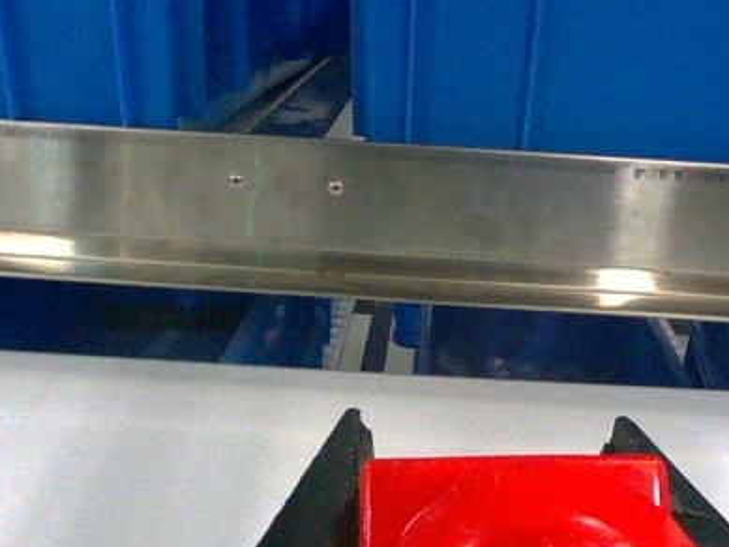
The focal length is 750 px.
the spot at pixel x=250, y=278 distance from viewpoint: 18.6 in.
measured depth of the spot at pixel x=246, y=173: 16.7 in.
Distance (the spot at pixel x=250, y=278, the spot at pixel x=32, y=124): 5.9 in.
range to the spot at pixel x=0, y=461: 18.3 in.
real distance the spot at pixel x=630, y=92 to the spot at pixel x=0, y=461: 16.7 in.
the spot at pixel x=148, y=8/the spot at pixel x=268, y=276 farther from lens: The spot at pixel x=268, y=276.
